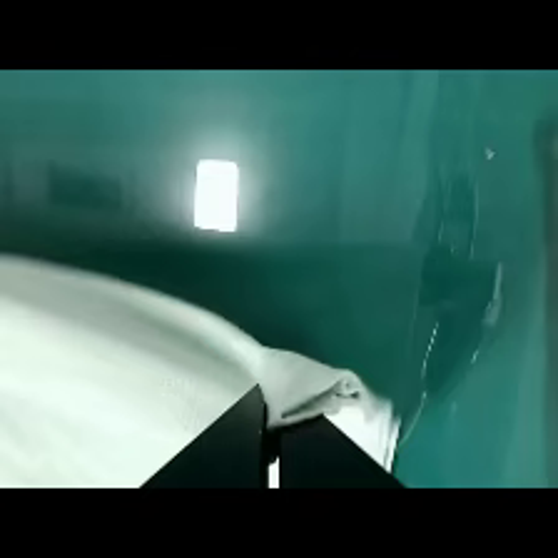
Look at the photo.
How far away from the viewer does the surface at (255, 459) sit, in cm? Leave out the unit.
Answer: 12.7
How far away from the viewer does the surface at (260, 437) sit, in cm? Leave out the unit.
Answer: 13.5
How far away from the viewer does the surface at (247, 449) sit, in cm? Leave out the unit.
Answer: 12.2
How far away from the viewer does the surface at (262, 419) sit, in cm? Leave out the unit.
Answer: 14.2
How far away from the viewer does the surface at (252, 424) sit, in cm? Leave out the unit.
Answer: 13.5
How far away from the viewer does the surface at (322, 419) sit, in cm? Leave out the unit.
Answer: 13.7
